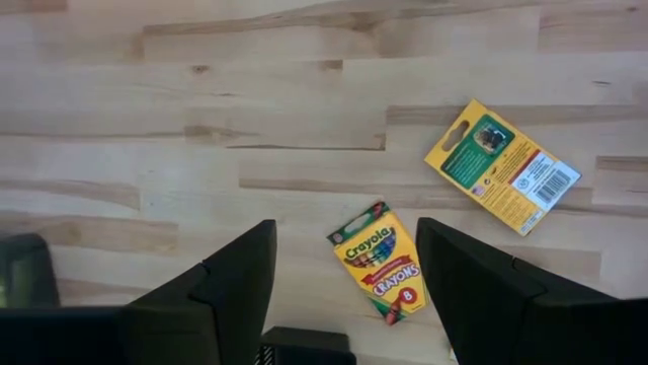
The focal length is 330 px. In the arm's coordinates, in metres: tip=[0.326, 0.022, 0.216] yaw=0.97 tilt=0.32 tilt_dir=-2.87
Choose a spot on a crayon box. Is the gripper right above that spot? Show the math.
Crayon box: pixel (375, 249)
Where the gripper would land: (392, 168)
Gap right in the picture ≈ -0.013 m
Gap up in the picture ≈ -0.082 m
Picture right, in the arm's axes = (cos(yaw), sin(yaw)) = (cos(0.97), sin(0.97)) = (0.565, 0.825)
Picture up, in the arm's axes = (-sin(yaw), cos(yaw)) = (-0.825, 0.565)
Move = gap right × picture right + gap up × picture up = -0.013 × (0.565, 0.825) + (-0.082) × (-0.825, 0.565) = (0.060, -0.057) m
Target = tip + move = (0.326, 0.022) + (0.060, -0.057) = (0.386, -0.035) m
Distance to move = √(0.060² + (-0.057)²) = 0.083 m
Lined up (within 0.02 m)? 0.083 ≥ 0.02, so no
